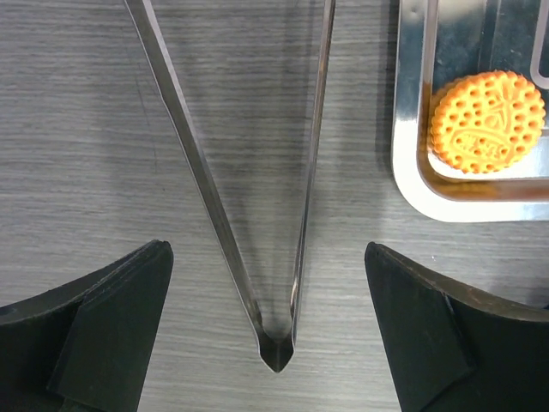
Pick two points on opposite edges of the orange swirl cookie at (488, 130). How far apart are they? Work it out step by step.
Actual size ≈ 4.5 cm
Opposite edges: (488, 73), (488, 172)
Apparent size = 172 − 73 = 99 px
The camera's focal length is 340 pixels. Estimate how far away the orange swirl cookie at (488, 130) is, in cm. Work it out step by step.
Distance = focal length × actual size ÷ apparent size = 340 × 4.5 ÷ 99 = 15.5 cm
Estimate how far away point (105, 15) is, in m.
0.163
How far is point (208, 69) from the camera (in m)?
0.167
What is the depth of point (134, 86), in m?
0.172
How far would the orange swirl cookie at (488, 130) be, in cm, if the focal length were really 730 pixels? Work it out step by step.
Distance = focal length × actual size ÷ apparent size = 730 × 4.5 ÷ 99 = 33.2 cm
